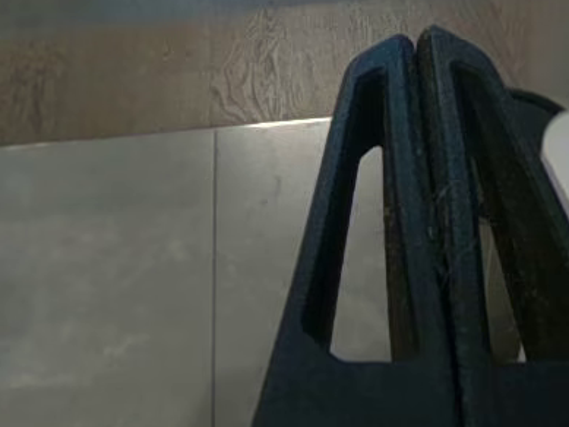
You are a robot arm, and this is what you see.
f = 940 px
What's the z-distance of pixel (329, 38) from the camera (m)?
It's roughly 1.58 meters from the lens.
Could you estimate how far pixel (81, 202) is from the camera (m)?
I'd say 1.44 meters.
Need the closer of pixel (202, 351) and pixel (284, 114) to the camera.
Pixel (202, 351), it seems.
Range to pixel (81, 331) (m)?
Somewhere near 1.32 meters.
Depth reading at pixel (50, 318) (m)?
Looks like 1.33 meters.
